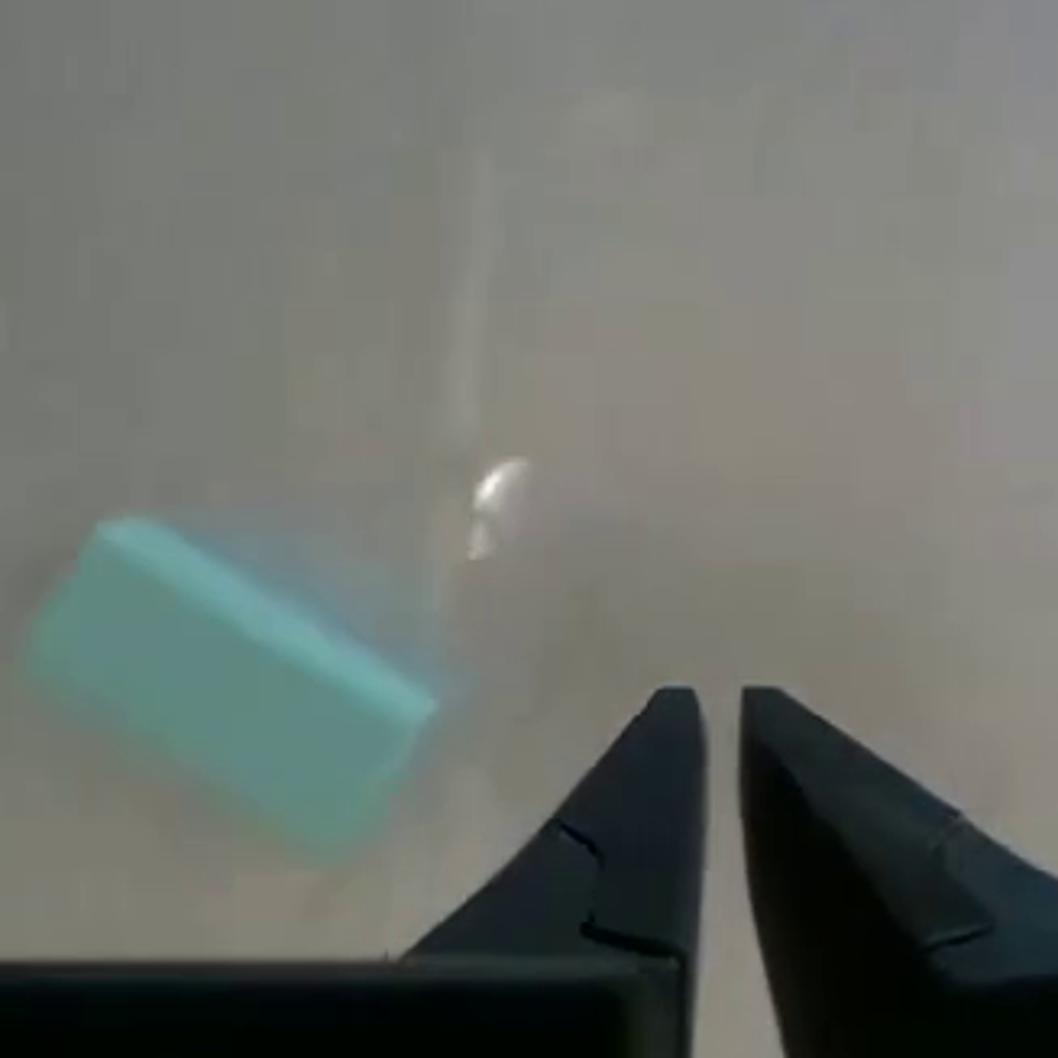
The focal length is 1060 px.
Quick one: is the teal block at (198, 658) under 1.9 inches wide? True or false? true
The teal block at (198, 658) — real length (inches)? about 2.4 inches
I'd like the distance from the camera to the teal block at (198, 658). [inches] about 6.7 inches
